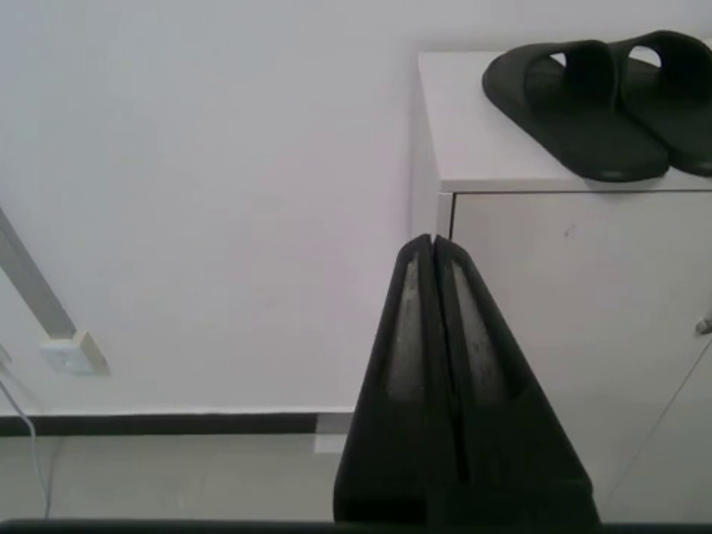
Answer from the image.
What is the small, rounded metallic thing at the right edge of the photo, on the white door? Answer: A knob
Compute the depth of the cabinet at pixel column 588, row 327 in camera coordinates. Answer: 37.5 cm
How much distance separates the camera from the point at column 509, row 132? Answer: 33.6 cm
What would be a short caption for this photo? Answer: Black slippers on a white cabinet, seen past a gripper
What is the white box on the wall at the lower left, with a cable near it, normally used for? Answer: It looks like an outlet box, normally used for plugging in power or data cables.
Is the point at column 168, row 198 at less than 40 cm from the camera? True or false? Answer: false
